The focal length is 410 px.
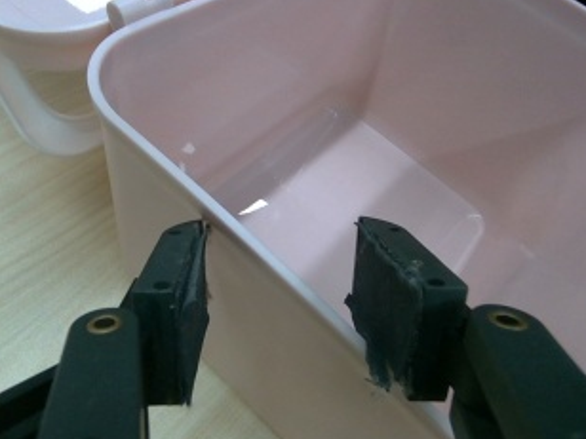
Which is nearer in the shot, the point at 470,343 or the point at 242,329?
the point at 470,343

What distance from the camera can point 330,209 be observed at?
26.5 cm

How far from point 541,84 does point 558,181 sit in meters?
0.057

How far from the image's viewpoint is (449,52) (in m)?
0.253

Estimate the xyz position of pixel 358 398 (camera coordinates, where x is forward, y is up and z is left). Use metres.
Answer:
(0.096, -0.041, -0.015)

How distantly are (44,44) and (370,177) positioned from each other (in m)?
0.219

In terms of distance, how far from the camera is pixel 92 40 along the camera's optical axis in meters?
0.113

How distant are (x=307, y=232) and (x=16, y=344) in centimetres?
16.2

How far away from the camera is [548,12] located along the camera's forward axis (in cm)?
21.8

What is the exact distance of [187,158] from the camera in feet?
0.653

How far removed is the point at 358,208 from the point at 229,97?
11.9 centimetres

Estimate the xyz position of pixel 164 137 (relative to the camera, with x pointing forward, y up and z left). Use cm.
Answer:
(16.8, 3.4, 5.4)

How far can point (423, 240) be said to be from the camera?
0.273 m

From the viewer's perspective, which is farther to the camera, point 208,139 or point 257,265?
point 208,139

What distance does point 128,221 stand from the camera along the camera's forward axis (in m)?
0.153

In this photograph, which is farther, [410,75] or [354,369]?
[410,75]

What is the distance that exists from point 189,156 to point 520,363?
0.169 m

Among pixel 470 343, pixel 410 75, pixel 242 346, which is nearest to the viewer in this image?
pixel 470 343

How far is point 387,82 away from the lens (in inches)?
11.21

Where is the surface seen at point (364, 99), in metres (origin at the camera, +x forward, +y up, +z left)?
(0.302, 0.086, -0.050)

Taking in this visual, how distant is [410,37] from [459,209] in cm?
11.7

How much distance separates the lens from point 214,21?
13.7 cm

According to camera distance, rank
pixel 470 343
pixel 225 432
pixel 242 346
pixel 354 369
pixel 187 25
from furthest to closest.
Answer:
pixel 225 432, pixel 242 346, pixel 187 25, pixel 354 369, pixel 470 343
